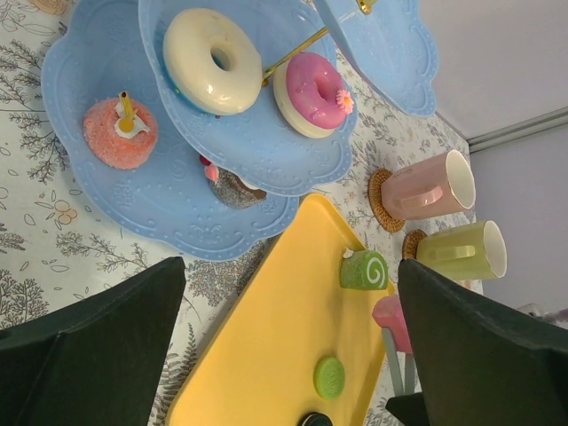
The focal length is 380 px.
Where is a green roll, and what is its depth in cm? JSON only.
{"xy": [365, 272], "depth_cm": 45.4}
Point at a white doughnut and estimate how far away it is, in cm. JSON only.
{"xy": [205, 37], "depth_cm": 22.4}
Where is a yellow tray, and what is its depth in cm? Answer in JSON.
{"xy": [299, 319], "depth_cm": 41.0}
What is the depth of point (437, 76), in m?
0.72
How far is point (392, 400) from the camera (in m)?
0.38
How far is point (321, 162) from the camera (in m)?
0.30
